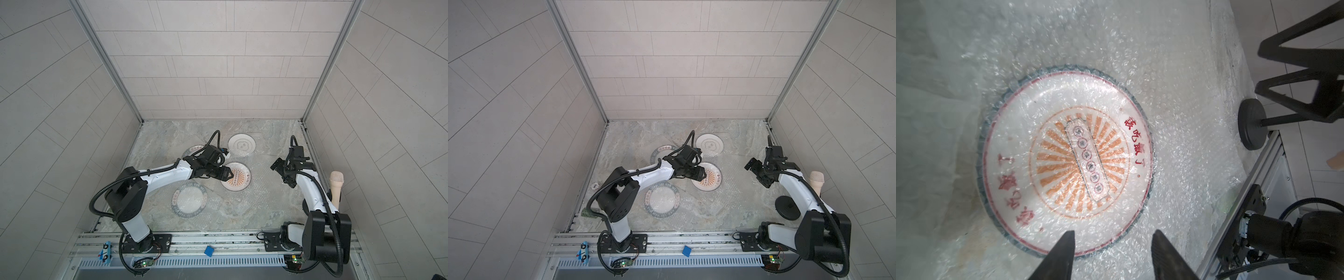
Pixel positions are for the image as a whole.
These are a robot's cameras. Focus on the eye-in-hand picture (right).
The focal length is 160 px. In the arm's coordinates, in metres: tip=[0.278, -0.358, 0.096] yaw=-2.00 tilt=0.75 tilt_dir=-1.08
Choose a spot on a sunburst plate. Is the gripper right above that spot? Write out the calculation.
Sunburst plate: at (1066, 157)
Spot straight below the gripper: (1080, 200)
Offset right in the image ≈ -0.016 m
Offset up in the image ≈ 0.041 m
Image right, in the arm's axes = (cos(yaw), sin(yaw)) = (cos(-2.00), sin(-2.00)) = (-0.416, -0.909)
Image up, in the arm's axes = (-sin(yaw), cos(yaw)) = (0.909, -0.416)
Move = offset right × image right + offset up × image up = -0.016 × (-0.416, -0.909) + 0.041 × (0.909, -0.416) = (0.044, -0.003) m
New position = tip + move = (0.278, -0.358) + (0.044, -0.003) = (0.322, -0.361) m
Distance to move = √(0.044² + (-0.003)²) = 0.044 m
Lined up (within 0.02 m)? 0.044 ≥ 0.02, so no
